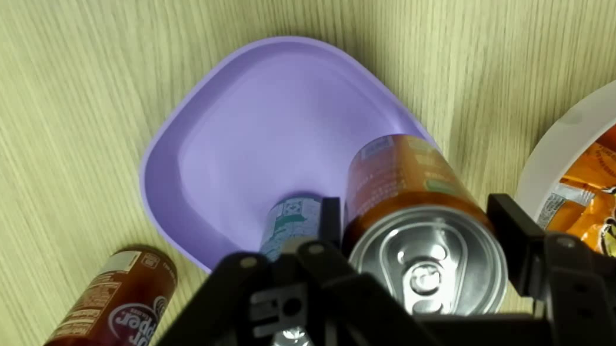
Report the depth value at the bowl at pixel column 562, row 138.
Roughly 8.9 inches
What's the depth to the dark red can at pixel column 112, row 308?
Roughly 11.3 inches
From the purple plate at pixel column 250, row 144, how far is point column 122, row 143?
Roughly 3.5 inches
